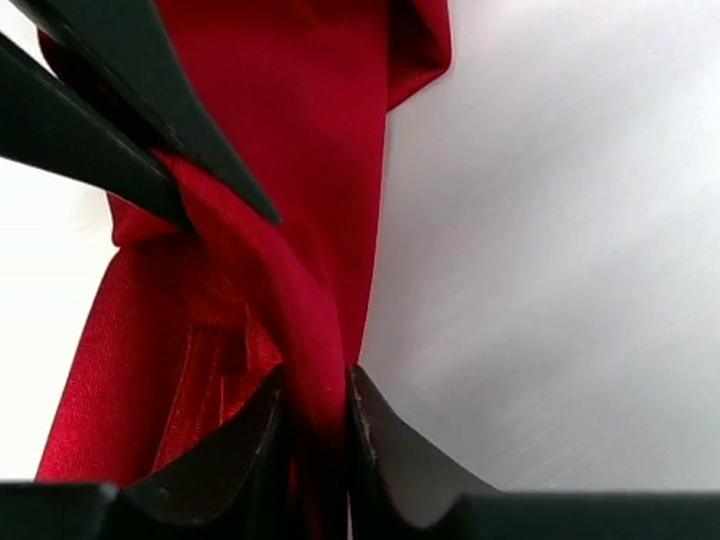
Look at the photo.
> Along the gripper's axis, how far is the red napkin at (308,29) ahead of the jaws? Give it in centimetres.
That'd be 8.3 cm.
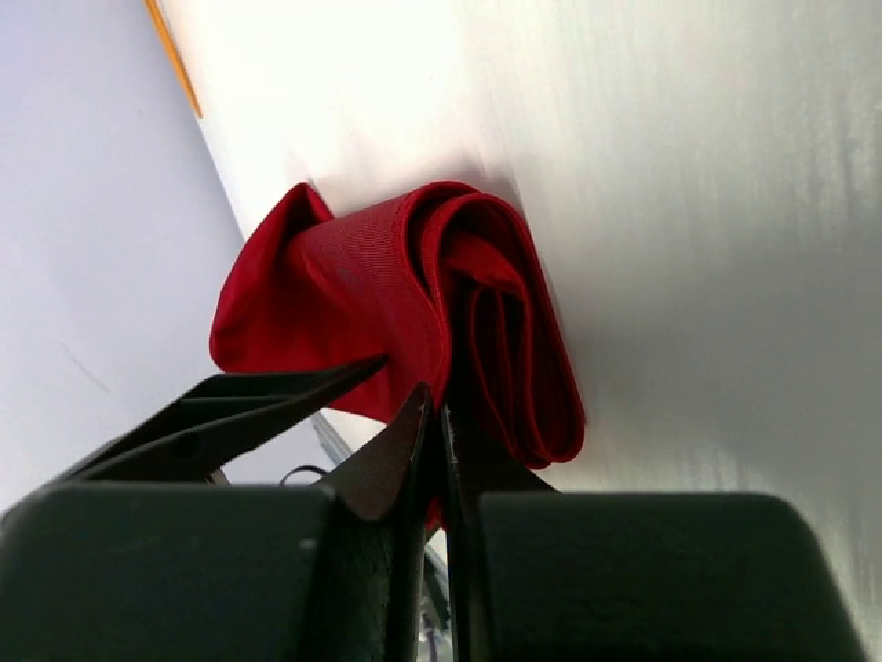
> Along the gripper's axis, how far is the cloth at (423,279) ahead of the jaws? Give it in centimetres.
That'd be 1.1 cm.
